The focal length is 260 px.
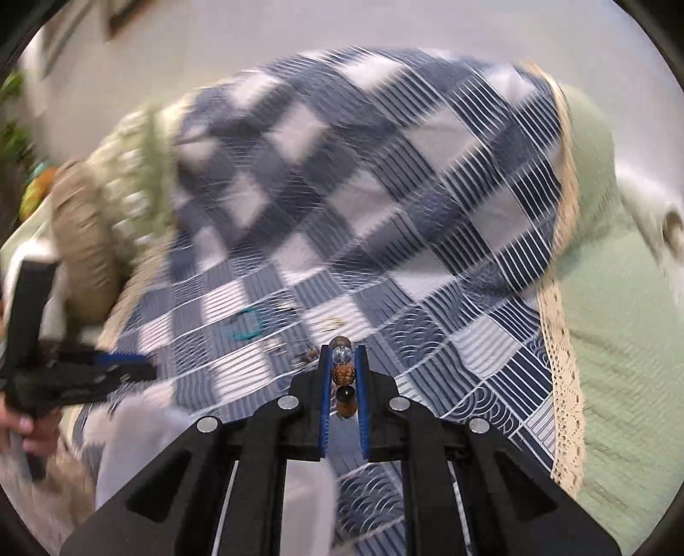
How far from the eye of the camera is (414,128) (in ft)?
0.96

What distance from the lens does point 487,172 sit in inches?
11.24

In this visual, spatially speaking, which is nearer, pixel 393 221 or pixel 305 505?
pixel 305 505

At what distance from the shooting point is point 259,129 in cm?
34.6

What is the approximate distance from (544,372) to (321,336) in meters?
0.30

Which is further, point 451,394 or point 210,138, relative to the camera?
point 210,138

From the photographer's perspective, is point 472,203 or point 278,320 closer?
point 472,203

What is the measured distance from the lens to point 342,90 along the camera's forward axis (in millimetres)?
292

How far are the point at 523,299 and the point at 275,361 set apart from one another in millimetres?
367

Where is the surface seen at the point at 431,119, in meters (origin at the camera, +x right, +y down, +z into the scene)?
(0.119, -0.215, 0.280)

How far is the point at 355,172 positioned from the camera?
34.5 cm

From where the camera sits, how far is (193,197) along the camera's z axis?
1.466 feet

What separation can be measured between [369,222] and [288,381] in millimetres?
247

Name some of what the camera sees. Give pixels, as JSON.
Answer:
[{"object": "turquoise bracelet", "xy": [249, 327]}, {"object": "green blanket", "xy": [619, 341]}]

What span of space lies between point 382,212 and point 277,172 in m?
0.17

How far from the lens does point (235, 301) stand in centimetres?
41.4

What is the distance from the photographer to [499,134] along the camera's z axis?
257 millimetres

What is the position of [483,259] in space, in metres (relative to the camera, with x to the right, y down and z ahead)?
(0.212, -0.037, 0.349)
